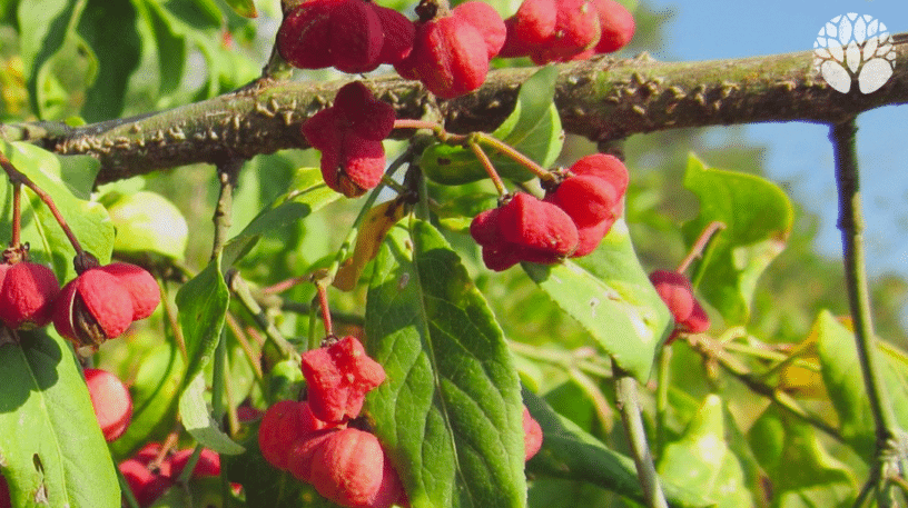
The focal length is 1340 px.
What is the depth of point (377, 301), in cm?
15.6
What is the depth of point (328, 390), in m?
0.14
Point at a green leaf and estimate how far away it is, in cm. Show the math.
Pixel: (740, 235)
Endpoints: (736, 172), (736, 324)
Size in the image = 324 − 172 = 152 px
True size ≈ 2.5 cm
Distance = focal length × true size ÷ size in the image = 1340 × 2.5 ÷ 152 = 22.0 cm
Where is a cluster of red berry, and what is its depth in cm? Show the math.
Pixel: (554, 216)
Endpoints: (482, 254), (627, 179)
Size in the image = √((627 − 482)² + (254 − 179)²) = 163 px
True size ≈ 1.8 cm
Distance = focal length × true size ÷ size in the image = 1340 × 1.8 ÷ 163 = 14.8 cm
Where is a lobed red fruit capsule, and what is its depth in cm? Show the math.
Pixel: (352, 139)
Endpoints: (347, 196), (355, 81)
Size in the image = √((355 − 347)² + (196 − 81)²) = 115 px
True size ≈ 1.3 cm
Distance = focal length × true size ÷ size in the image = 1340 × 1.3 ÷ 115 = 15.1 cm
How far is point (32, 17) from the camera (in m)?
0.23
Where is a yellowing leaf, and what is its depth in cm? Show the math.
Pixel: (369, 241)
Endpoints: (338, 288), (397, 199)
Size in the image = √((397 − 338)² + (288 − 199)²) = 107 px
True size ≈ 1.4 cm
Distance = focal length × true size ÷ size in the image = 1340 × 1.4 ÷ 107 = 17.5 cm
